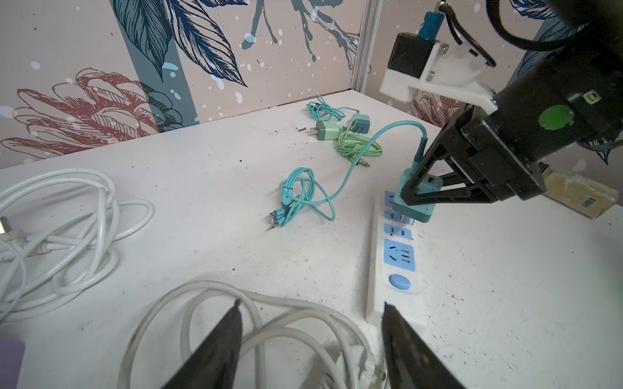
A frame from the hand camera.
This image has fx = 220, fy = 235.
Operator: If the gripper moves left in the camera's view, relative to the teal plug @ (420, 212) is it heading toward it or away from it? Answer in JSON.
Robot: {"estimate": "away from it"}
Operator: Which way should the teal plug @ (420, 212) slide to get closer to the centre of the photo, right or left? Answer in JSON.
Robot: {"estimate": "left"}
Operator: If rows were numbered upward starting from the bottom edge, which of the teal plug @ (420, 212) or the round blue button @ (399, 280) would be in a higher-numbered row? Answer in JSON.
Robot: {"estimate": "the teal plug"}
